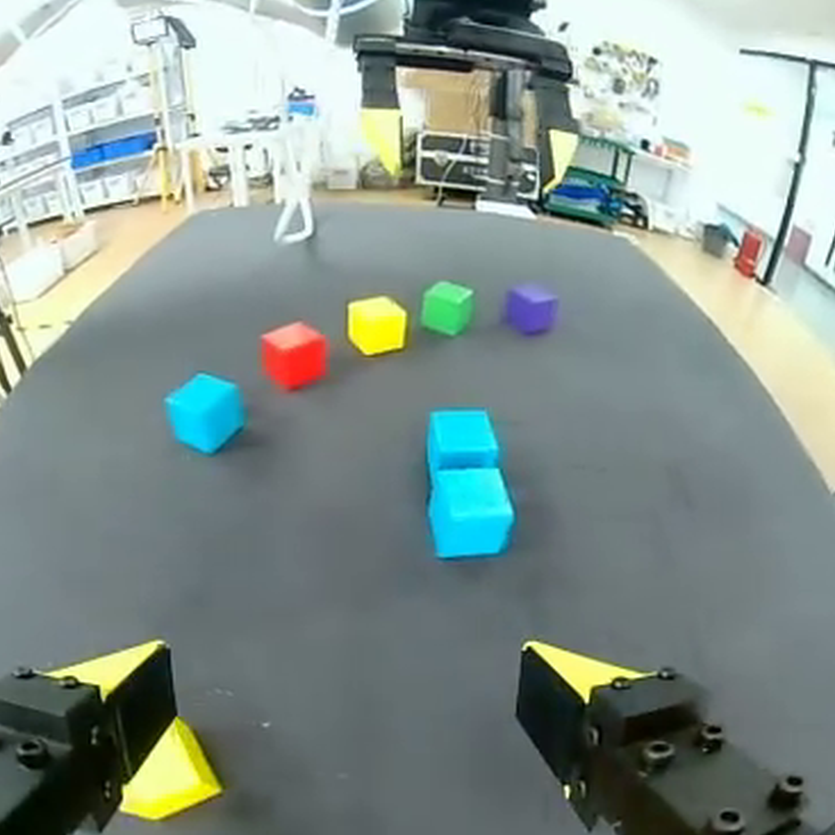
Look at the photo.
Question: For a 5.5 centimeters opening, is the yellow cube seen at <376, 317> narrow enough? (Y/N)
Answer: Y.

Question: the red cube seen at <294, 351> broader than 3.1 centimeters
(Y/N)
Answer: Y.

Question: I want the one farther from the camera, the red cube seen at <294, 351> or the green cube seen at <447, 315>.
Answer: The green cube.

